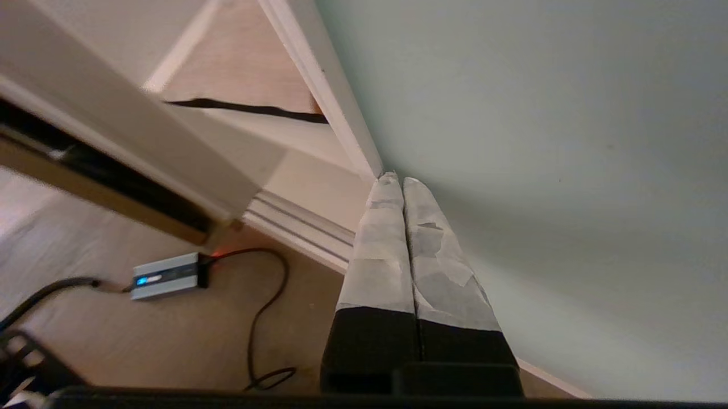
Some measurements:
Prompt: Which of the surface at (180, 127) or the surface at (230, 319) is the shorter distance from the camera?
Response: Of the surface at (180, 127) and the surface at (230, 319), the camera is closer to the surface at (180, 127).

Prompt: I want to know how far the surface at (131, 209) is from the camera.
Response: The z-distance from the camera to the surface at (131, 209) is 32.7 inches.

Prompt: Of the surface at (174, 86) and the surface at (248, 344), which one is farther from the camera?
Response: Of the surface at (248, 344) and the surface at (174, 86), the more distant from the viewpoint is the surface at (248, 344).

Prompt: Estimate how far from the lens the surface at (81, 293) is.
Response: Measured from the camera, the surface at (81, 293) is 42.3 inches away.

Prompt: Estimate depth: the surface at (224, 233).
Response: In this image, the depth of the surface at (224, 233) is roughly 42.4 inches.

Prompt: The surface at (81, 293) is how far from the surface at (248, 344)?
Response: Measured in 3D, the distance from the surface at (248, 344) to the surface at (81, 293) is 22.8 inches.

